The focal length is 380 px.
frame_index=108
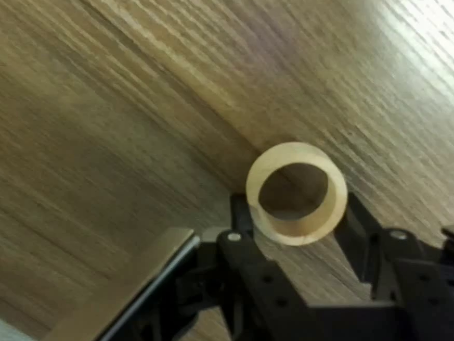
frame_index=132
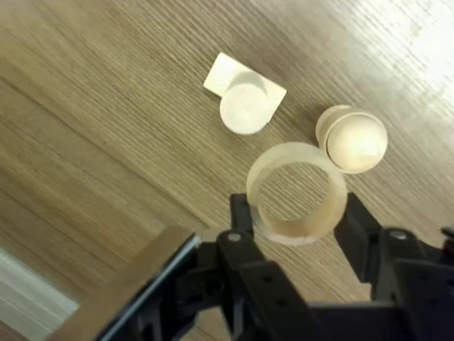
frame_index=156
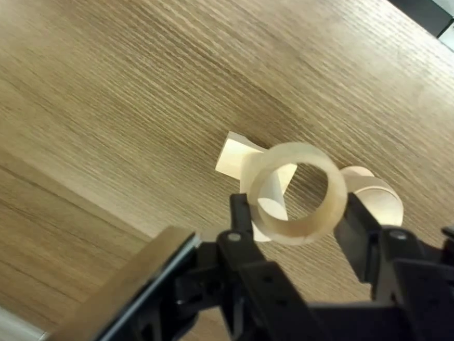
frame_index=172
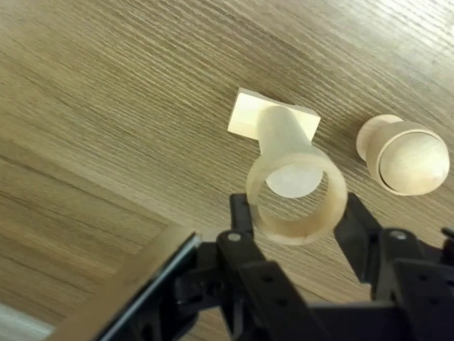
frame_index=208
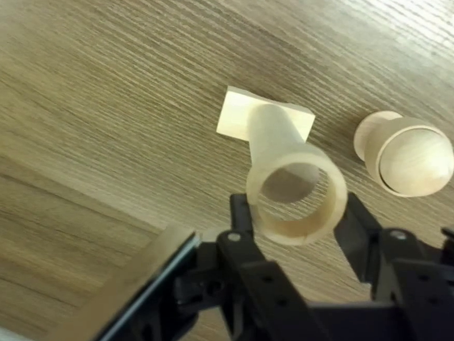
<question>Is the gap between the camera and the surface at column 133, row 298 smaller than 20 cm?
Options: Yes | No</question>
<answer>Yes</answer>
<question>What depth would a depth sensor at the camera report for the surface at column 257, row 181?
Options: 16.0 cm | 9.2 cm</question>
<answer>16.0 cm</answer>
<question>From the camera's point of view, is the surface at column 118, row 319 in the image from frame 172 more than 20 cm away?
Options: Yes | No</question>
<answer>No</answer>
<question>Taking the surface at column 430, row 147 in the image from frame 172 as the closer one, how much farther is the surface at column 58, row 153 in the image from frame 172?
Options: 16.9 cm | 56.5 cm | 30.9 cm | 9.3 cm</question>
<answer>9.3 cm</answer>
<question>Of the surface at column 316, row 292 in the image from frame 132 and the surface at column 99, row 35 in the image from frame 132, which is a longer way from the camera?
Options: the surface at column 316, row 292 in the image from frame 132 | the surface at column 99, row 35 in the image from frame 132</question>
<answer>the surface at column 316, row 292 in the image from frame 132</answer>
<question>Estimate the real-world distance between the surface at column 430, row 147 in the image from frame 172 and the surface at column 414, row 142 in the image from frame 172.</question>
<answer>0.9 cm.</answer>
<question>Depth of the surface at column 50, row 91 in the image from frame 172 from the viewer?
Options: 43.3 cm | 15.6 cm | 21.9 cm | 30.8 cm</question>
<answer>30.8 cm</answer>
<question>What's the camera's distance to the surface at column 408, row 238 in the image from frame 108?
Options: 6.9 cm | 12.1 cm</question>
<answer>12.1 cm</answer>
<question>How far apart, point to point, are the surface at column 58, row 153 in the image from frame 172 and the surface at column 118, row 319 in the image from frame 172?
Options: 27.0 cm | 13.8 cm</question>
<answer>27.0 cm</answer>
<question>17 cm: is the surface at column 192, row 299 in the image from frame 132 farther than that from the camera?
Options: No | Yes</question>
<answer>No</answer>
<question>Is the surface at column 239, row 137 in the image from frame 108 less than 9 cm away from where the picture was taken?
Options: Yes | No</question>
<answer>No</answer>
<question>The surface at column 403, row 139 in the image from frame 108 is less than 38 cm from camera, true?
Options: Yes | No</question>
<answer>Yes</answer>
